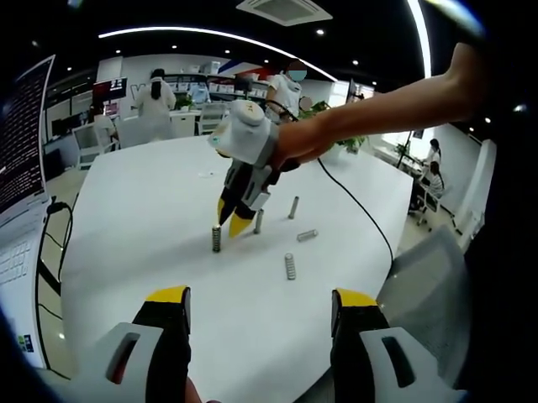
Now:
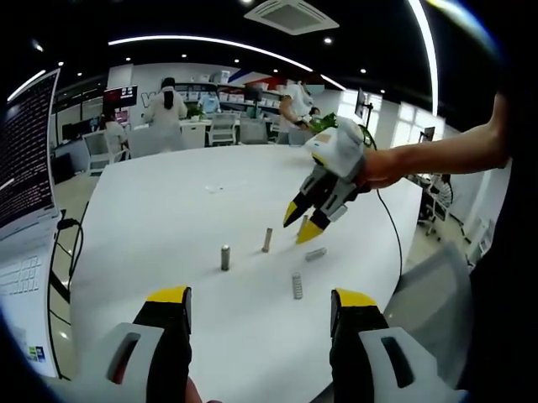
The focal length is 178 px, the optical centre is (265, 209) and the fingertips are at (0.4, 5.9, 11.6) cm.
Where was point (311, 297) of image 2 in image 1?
[304, 278]
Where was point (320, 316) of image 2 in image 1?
[316, 302]
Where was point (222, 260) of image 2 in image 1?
[213, 241]
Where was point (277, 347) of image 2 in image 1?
[273, 330]
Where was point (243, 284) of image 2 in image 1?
[236, 266]
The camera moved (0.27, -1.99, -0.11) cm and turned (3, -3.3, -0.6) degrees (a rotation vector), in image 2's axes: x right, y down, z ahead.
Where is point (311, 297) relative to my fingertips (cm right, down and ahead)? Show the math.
Match in image 1: (304, 278)
Lens distortion: too large to triangulate
Depth by eye ≈ 28.3 cm
Right of the camera ≈ 8.3 cm
Down from the camera ≈ 15.8 cm
From the fingertips = (right, down, depth) - fingertips = (8.3, 15.8, 28.3) - (0.4, 5.9, 11.6) = (7.9, 9.9, 16.7) cm
Between the fingers? no
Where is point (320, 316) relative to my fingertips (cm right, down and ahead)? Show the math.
Match in image 1: (316, 302)
Lens distortion: too large to triangulate
Depth by eye ≈ 24.9 cm
Right of the camera ≈ 9.4 cm
Down from the camera ≈ 18.1 cm
From the fingertips = (right, down, depth) - fingertips = (9.4, 18.1, 24.9) - (0.4, 5.9, 11.6) = (9.0, 12.2, 13.3) cm
Between the fingers? no
